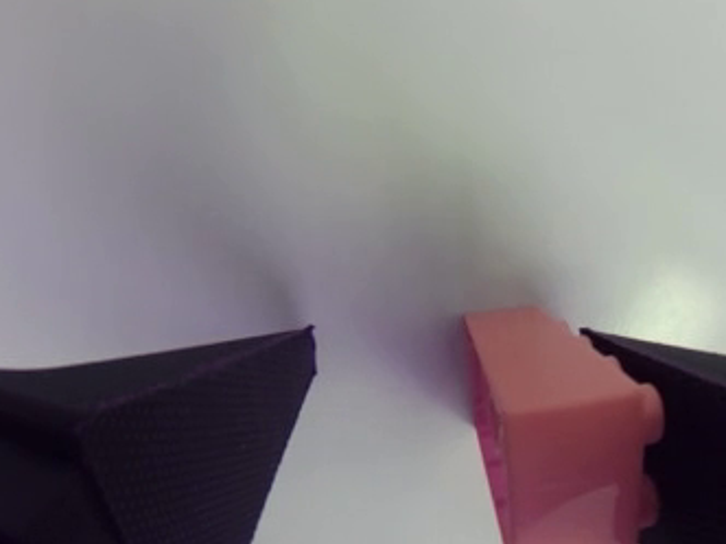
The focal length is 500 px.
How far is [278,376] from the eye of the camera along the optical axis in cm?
10.1

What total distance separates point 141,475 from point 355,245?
0.248ft

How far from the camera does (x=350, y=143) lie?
0.386 ft

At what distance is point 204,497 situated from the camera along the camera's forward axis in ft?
0.25

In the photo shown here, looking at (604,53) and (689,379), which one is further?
(604,53)

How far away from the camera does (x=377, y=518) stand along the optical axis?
0.422 feet

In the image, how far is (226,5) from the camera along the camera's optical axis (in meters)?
0.12

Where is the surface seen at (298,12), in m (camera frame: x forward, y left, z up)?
(0.116, 0.019, 0.066)

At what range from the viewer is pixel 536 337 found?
97mm

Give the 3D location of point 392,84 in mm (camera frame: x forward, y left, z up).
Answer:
(115, -6, 45)

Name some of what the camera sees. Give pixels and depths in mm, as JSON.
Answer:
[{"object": "orange brick", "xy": [556, 446], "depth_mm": 68}]

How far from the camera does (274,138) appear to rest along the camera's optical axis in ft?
0.39

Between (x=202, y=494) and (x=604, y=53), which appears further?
(x=604, y=53)

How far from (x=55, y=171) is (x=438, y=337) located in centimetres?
12.3

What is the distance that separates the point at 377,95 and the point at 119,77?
3.03 inches

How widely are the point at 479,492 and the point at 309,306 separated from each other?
0.07m

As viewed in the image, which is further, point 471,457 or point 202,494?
point 471,457

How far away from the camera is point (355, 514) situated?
129 millimetres
